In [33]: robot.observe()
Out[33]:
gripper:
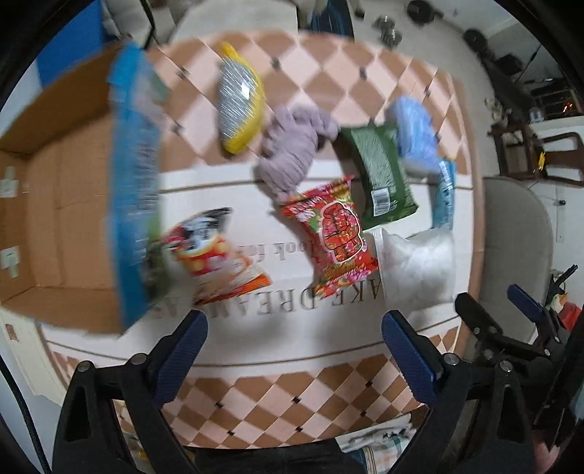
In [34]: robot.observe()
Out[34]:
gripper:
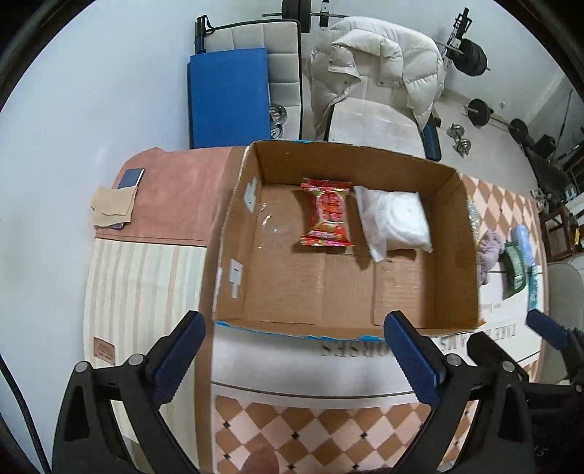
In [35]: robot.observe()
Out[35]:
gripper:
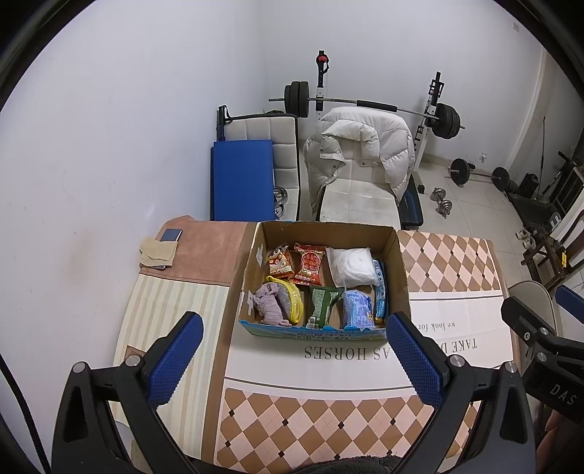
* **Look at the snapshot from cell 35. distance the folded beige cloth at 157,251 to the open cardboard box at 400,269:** 72.4 cm
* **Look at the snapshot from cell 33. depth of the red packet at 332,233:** 22.8 cm
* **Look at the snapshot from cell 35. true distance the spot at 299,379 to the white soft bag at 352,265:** 29.9 cm
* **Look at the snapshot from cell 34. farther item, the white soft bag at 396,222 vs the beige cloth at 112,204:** the beige cloth
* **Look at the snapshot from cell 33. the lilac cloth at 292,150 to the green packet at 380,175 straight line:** 9.6 cm
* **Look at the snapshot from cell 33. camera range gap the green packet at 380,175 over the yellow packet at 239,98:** 3.2 cm
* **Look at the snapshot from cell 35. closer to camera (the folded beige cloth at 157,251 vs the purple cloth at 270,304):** the purple cloth
